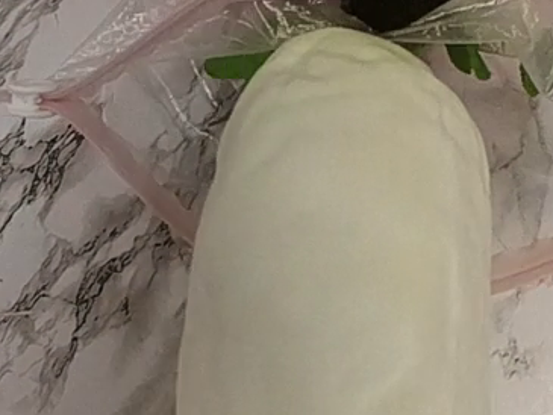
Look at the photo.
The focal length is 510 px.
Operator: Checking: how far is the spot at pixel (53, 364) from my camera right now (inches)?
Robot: 8.5 in
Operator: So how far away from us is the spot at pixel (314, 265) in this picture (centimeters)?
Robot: 6.9 cm
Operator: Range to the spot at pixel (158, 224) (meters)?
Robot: 0.232 m
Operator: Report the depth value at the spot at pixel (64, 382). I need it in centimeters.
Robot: 21.2 cm
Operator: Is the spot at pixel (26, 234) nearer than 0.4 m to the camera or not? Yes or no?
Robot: yes
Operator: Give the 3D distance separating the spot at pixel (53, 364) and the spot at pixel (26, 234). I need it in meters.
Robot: 0.069 m
